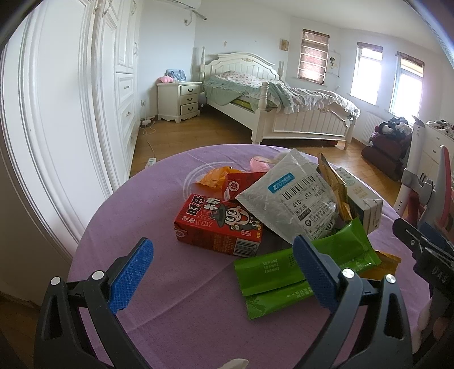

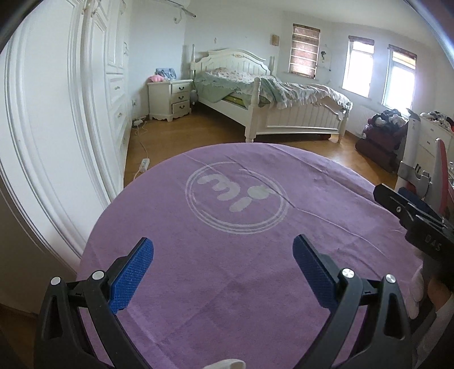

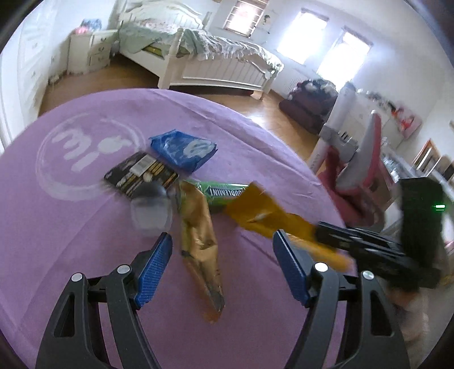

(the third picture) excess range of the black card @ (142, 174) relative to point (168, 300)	0.056 metres
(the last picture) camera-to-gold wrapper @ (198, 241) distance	0.131 metres
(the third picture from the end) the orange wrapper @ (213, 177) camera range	0.229 metres
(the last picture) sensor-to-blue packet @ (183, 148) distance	0.189 metres
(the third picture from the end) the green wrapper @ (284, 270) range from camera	0.133 metres
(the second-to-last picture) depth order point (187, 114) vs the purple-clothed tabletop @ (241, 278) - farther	point (187, 114)
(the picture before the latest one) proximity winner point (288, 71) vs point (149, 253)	point (149, 253)
